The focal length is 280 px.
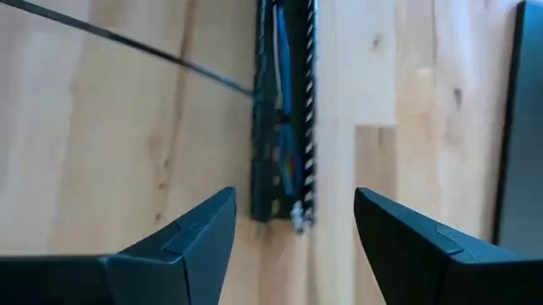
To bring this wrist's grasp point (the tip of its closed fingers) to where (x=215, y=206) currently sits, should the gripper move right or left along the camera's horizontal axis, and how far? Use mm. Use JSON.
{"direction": "left", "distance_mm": 28}

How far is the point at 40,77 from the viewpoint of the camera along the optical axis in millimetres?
237

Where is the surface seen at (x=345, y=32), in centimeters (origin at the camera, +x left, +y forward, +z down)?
(-7.6, 27.9, -12.4)

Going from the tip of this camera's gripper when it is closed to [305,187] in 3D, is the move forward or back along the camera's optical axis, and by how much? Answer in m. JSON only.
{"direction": "forward", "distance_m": 0.131}

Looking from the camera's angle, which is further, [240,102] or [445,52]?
[445,52]

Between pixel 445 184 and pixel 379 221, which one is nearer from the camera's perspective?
pixel 379 221

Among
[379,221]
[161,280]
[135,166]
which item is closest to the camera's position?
[161,280]

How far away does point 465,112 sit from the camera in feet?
0.914

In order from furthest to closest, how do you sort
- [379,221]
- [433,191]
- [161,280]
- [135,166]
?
1. [433,191]
2. [135,166]
3. [379,221]
4. [161,280]

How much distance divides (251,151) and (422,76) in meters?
0.192

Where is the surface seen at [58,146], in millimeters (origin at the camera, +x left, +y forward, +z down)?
(178, 228, -6)

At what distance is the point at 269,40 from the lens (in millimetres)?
257

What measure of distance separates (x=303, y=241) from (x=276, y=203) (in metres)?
0.042

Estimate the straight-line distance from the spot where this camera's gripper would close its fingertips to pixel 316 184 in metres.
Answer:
0.145

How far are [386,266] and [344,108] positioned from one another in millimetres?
204

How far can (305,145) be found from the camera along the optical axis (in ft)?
0.804

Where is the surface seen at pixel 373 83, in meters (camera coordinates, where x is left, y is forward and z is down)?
(-0.102, 0.273, -0.070)

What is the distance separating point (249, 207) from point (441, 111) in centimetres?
21.4

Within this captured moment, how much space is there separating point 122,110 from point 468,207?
0.336 m

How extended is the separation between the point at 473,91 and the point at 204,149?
0.913 feet

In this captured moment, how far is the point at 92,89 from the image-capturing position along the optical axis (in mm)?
242

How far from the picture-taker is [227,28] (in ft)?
0.875

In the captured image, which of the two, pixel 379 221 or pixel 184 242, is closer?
pixel 184 242

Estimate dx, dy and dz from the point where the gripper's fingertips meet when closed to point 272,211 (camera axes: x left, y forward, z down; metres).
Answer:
(0.010, 0.130, 0.032)

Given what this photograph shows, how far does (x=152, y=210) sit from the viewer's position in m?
0.230

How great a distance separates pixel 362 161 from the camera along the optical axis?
0.851ft

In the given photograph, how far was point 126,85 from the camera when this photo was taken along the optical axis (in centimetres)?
24.7
